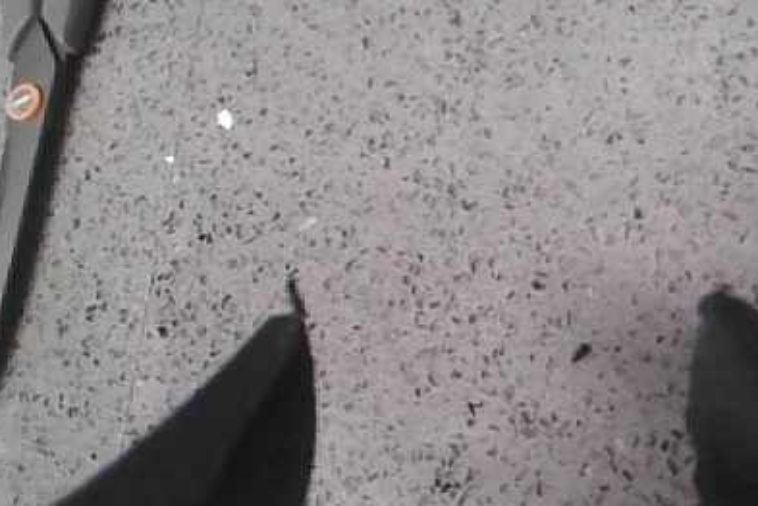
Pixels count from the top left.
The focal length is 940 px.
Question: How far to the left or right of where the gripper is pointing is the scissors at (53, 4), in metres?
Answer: That's 0.128 metres to the left.

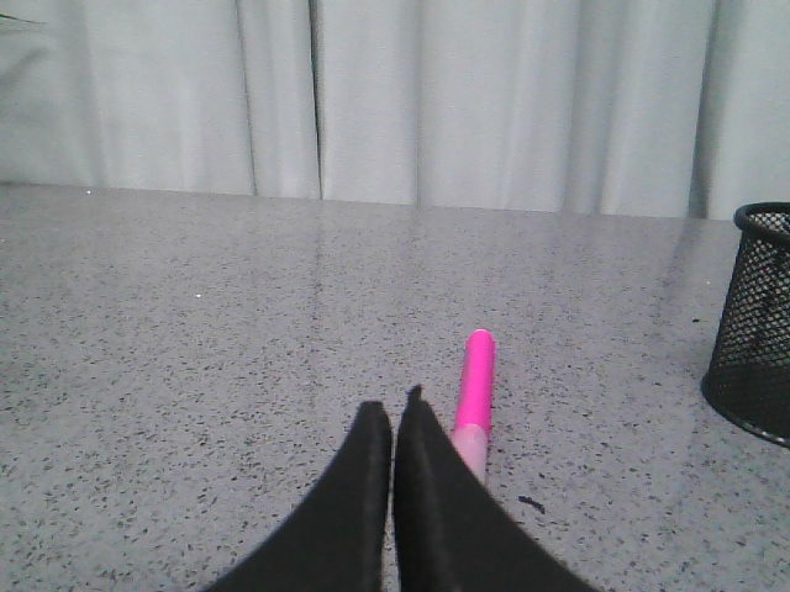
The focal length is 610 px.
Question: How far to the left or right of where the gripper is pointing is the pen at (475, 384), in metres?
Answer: That's 0.042 metres to the right.

